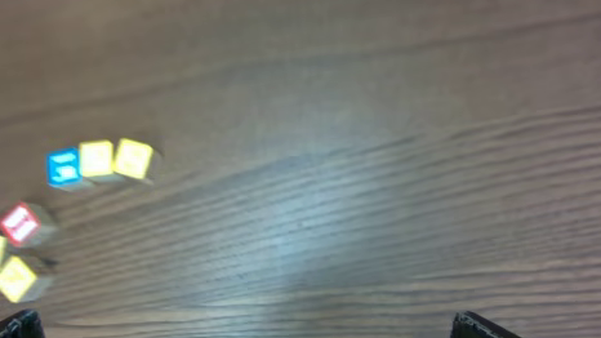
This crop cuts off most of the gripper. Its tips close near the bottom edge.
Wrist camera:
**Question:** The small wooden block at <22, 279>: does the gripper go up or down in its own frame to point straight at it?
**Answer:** down

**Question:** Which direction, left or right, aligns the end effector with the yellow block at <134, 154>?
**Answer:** left

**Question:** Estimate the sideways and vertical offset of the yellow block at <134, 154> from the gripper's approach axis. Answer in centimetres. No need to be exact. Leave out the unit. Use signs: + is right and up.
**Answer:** (-10, -6)

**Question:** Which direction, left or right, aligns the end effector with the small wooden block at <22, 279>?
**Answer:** left

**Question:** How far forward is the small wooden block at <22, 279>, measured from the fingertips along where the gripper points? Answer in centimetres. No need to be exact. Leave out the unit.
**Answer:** 22

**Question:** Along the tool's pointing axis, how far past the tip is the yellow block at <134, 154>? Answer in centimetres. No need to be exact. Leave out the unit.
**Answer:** 27

